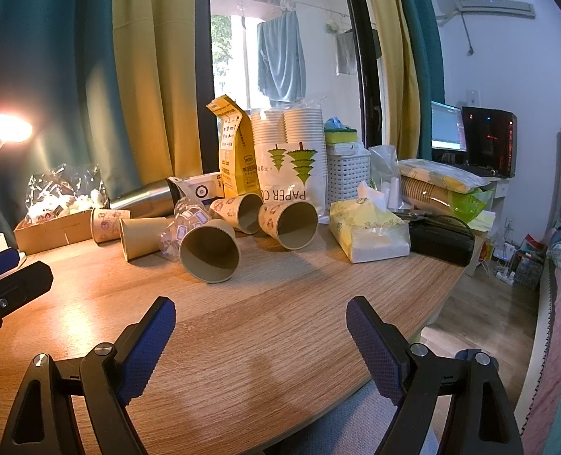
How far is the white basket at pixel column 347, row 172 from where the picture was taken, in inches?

That's 18 inches.

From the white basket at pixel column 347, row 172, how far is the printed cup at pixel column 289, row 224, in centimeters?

Somewhere around 17 centimeters.

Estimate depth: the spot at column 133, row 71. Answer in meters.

That's 0.40 meters.

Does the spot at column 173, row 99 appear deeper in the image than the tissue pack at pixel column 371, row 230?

Yes

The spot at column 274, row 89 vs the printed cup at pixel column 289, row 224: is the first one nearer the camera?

No

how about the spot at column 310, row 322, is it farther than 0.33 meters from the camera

No

